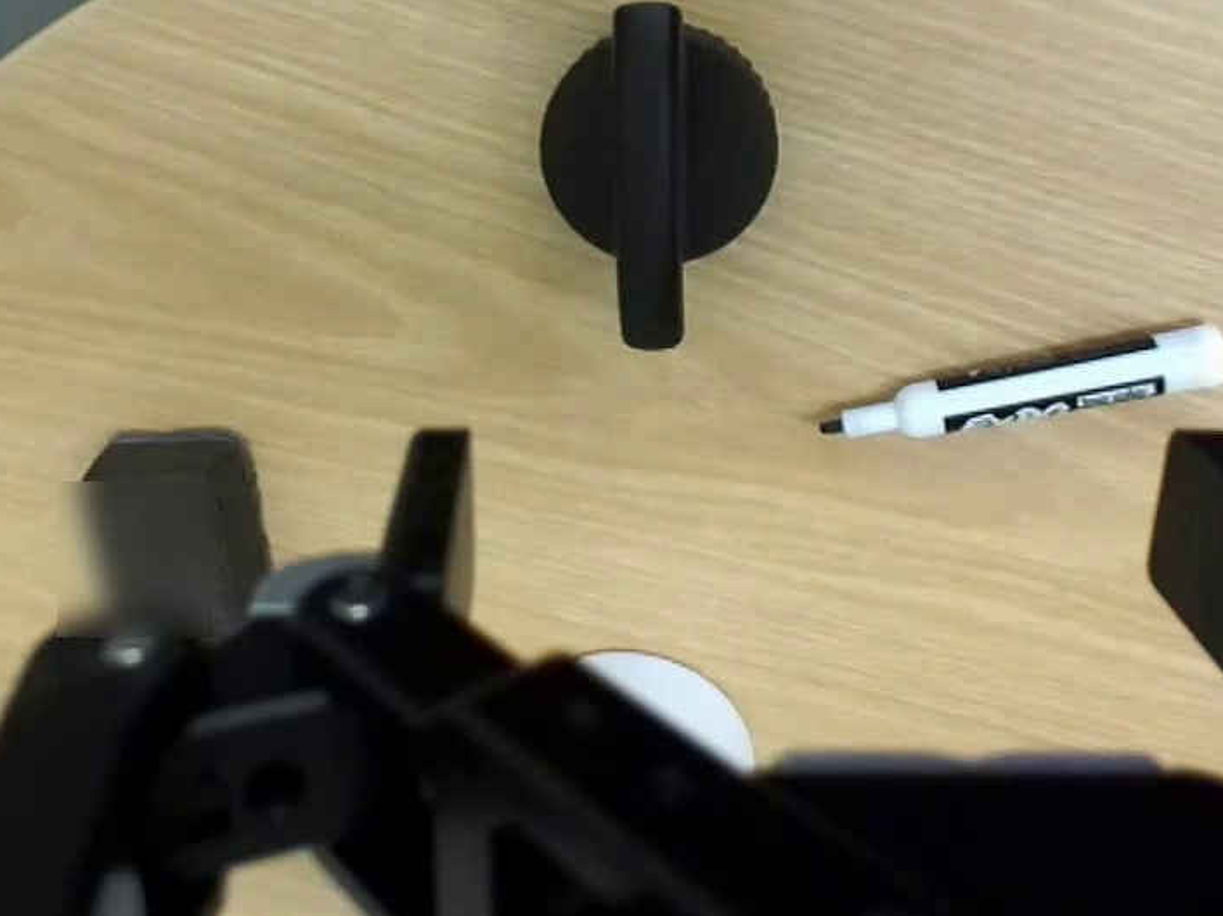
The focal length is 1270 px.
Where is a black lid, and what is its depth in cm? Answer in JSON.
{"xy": [733, 148], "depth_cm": 35.2}
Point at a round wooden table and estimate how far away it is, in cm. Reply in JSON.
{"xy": [284, 142], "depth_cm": 39.3}
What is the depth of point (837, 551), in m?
0.425
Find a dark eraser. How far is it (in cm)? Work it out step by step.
Pixel: (201, 471)
Endpoints: (89, 545), (262, 519)
Apparent size = √((262 - 89)² + (545 - 519)²) = 175 px
Actual size ≈ 5.6 cm
Distance from the camera = focal length · actual size / apparent size = 1270 · 5.6 / 175 = 40.6 cm
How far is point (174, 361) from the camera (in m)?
0.427
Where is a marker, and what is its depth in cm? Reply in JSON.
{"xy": [1047, 388], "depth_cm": 37.8}
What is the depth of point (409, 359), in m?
0.416
